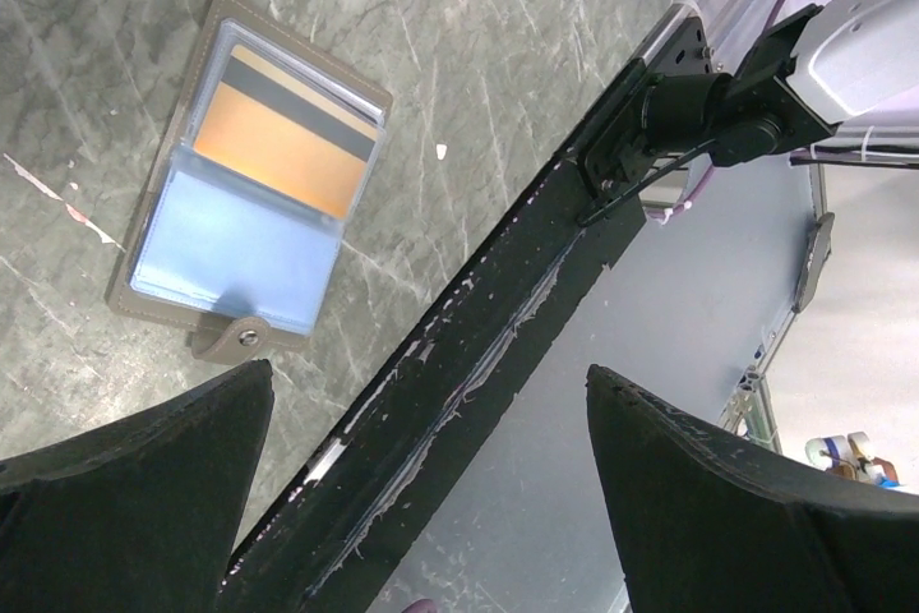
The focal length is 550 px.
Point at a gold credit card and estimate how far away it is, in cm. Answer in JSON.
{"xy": [280, 134], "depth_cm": 27.7}
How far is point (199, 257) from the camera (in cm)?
26.6
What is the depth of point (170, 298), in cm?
26.1
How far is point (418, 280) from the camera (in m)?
0.369
